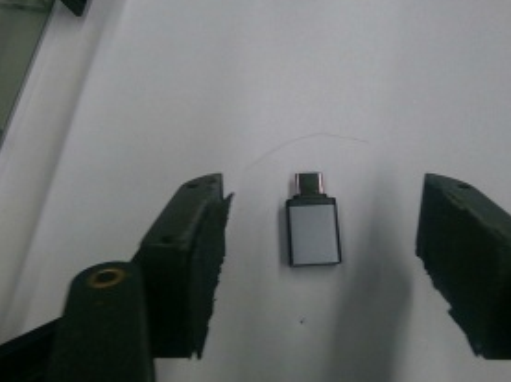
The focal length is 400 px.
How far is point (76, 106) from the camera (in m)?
0.13
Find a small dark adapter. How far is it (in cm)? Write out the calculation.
Position in the image: (310, 207)
Edges: (308, 174), (316, 264)
Apparent size = √((316 − 308)² + (264 − 174)²) = 90 px
Actual size ≈ 2.6 cm
Depth = focal length × actual size / apparent size = 400 × 2.6 / 90 = 11.6 cm
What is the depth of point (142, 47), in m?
0.13
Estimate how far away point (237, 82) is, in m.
0.13
